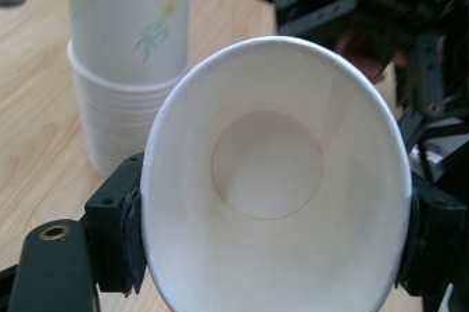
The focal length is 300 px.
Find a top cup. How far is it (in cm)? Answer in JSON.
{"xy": [129, 32], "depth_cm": 14.8}
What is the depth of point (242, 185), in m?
0.126
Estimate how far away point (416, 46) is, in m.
0.170
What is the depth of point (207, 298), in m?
0.082
